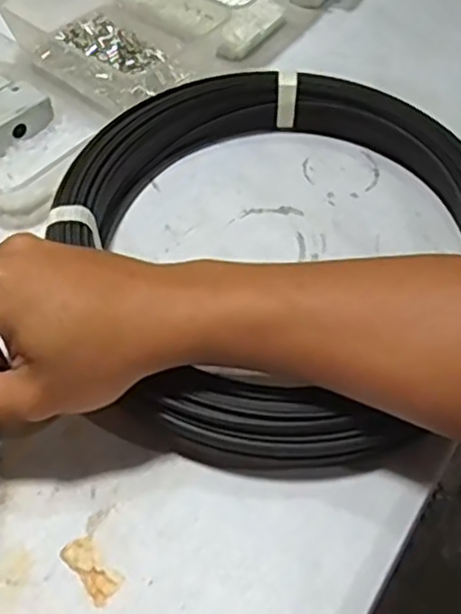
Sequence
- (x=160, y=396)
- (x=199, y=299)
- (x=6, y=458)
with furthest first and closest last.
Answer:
(x=6, y=458) → (x=160, y=396) → (x=199, y=299)

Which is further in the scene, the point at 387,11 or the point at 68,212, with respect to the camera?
the point at 387,11

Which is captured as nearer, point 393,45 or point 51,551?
point 51,551

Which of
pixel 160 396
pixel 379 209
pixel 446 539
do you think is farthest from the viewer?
pixel 446 539

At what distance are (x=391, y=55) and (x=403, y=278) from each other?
347mm

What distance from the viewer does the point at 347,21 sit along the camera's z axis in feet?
2.041

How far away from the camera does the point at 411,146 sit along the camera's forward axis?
1.585ft

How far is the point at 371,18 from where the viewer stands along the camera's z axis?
62.2cm

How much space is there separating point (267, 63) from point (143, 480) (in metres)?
0.386

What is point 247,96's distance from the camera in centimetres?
50.7

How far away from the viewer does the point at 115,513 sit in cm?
38.1

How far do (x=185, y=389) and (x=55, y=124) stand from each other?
0.281m

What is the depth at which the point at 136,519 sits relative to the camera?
0.379 metres

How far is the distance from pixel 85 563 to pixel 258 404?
0.112 metres

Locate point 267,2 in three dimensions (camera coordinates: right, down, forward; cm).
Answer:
(3.4, -28.7, 60.4)

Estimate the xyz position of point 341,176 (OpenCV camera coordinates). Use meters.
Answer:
(0.086, -0.101, 0.512)

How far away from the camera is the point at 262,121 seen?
0.540m

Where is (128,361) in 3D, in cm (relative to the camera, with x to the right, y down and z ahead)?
(-4.5, 2.3, 32.7)

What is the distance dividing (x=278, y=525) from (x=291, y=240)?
0.192m

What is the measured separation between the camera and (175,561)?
0.366m

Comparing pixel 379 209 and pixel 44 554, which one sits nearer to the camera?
pixel 44 554

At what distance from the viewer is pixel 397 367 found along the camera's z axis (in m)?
0.314

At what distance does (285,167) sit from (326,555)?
0.897ft
